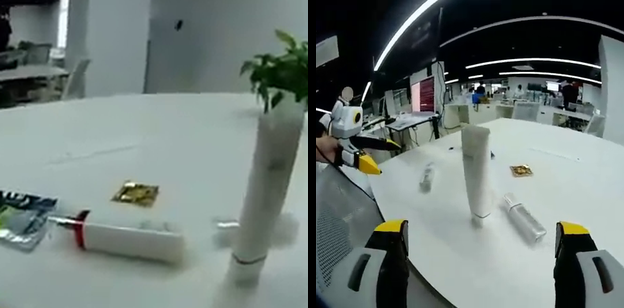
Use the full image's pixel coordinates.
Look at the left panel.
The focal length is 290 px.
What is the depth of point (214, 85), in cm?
319.0
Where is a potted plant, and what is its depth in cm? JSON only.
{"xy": [293, 73], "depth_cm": 90.8}
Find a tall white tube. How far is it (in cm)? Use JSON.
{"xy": [262, 188], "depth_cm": 25.1}
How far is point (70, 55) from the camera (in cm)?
299.2
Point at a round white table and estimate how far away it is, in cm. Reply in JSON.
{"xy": [171, 141], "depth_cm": 72.7}
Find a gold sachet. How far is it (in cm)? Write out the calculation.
Pixel: (135, 194)
Opposite edges: (117, 190), (155, 197)
Size in pixels = √((155 − 117)² + (197 − 190)²) = 39 px
True size ≈ 6.3 cm
Depth = focal length × true size / size in pixels = 290 × 6.3 / 39 = 46.8 cm
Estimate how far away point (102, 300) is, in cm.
27.3
